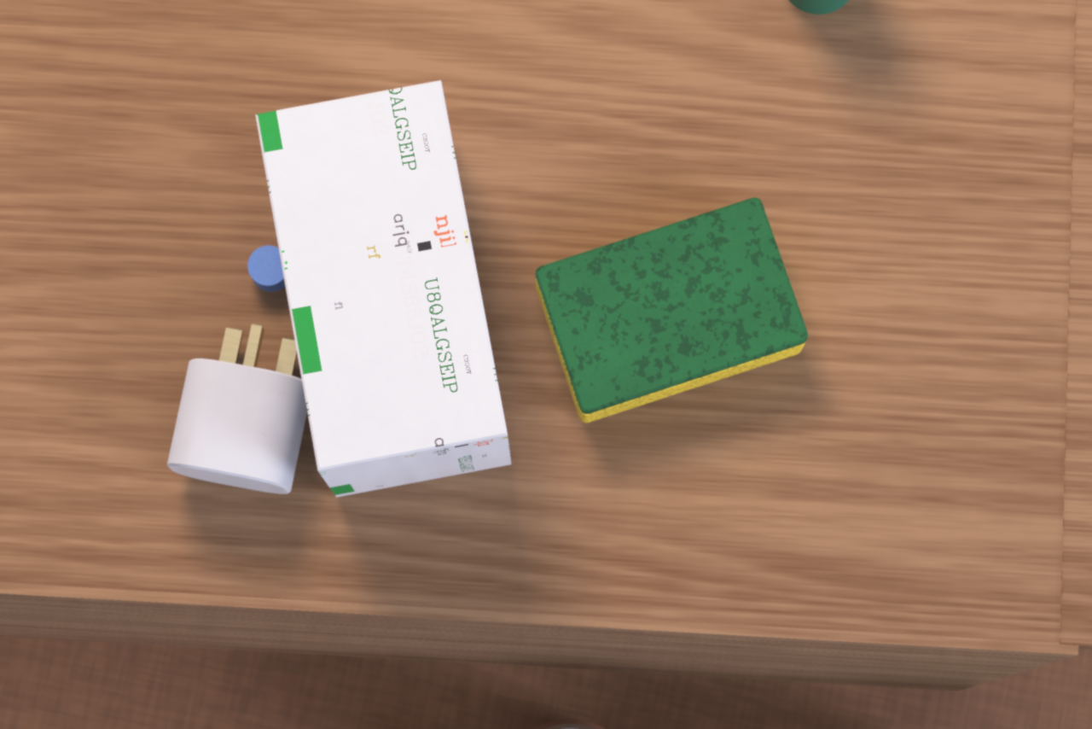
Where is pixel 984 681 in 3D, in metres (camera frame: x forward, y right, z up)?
(1.208, 0.200, -0.145)

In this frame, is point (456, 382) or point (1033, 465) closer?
point (456, 382)

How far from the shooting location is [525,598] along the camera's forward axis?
39.53 inches

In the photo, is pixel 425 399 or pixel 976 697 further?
pixel 976 697

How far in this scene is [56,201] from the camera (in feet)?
3.38

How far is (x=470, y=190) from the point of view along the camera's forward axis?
1031 millimetres

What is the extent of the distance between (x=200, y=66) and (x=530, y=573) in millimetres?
238

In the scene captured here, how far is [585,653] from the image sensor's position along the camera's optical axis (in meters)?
1.17

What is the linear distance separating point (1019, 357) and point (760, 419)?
0.10 metres

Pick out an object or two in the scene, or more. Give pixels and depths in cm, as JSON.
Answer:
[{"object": "plug", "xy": [241, 417], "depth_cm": 97.5}, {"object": "cap", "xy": [266, 269], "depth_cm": 101.3}]

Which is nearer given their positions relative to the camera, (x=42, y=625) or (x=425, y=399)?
(x=425, y=399)

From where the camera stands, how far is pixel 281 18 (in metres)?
1.04

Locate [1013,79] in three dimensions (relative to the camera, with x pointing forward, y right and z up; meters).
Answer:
(1.037, 0.184, 0.112)

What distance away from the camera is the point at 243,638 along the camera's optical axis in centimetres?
120.2

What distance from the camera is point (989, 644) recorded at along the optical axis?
1.00 m

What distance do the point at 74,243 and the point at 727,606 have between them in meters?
0.29

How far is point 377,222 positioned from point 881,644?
0.831 ft

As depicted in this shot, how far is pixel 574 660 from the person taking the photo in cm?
122.6
